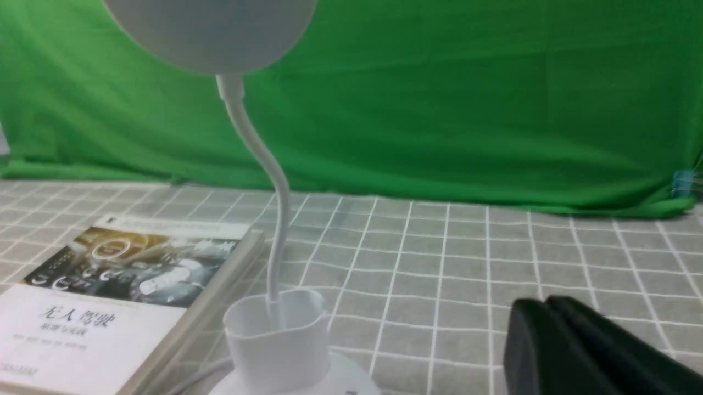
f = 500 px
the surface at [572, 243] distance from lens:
55 centimetres.
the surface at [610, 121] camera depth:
56 centimetres.
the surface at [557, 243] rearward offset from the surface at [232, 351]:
21 centimetres.
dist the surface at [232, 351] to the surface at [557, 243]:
38 centimetres.
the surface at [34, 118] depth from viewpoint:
73 centimetres.
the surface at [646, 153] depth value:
57 centimetres.
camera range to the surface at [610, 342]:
9 centimetres.
